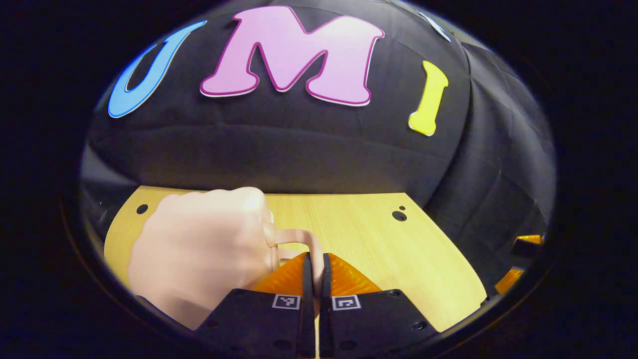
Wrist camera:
Can you see a wooden table? Yes or no?

Yes

Estimate how far from the lens the surface at <216, 177> is. (Unit: centimeters) Just the number.

38.1

